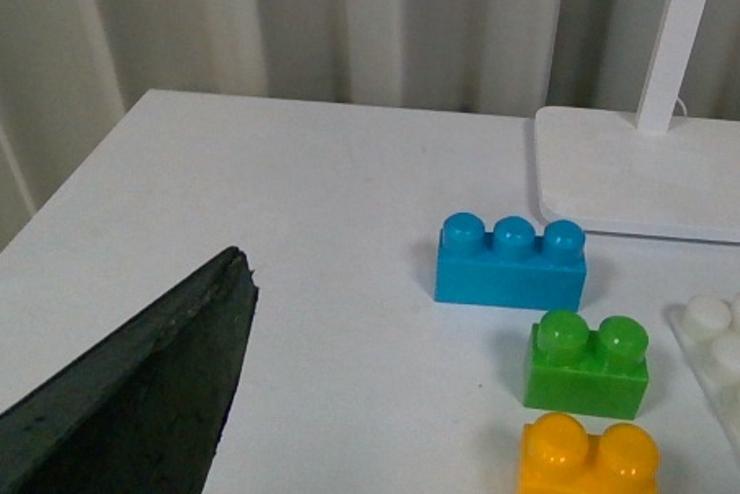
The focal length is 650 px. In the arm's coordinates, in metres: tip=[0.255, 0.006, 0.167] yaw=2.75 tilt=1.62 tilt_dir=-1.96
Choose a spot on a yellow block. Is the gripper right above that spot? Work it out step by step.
Yellow block: pixel (588, 475)
Going straight down, the gripper lands: below the image
Offset right in the image ≈ 0.058 m
Offset up in the image ≈ 0.115 m
Image right, in the arm's axes = (cos(yaw), sin(yaw)) = (cos(2.75), sin(2.75)) = (-0.924, 0.382)
Image up, in the arm's axes = (-sin(yaw), cos(yaw)) = (-0.382, -0.924)
Move = offset right · image right + offset up · image up = 0.058 · (-0.924, 0.382) + 0.115 · (-0.382, -0.924) = (-0.098, -0.084) m
Target = tip + move = (0.255, 0.006) + (-0.098, -0.084) = (0.157, -0.078) m
Length of the move = √((-0.098)² + (-0.084)²) = 0.129 m
Lined up (within 0.02 m)? 0.129 ≥ 0.02, so no
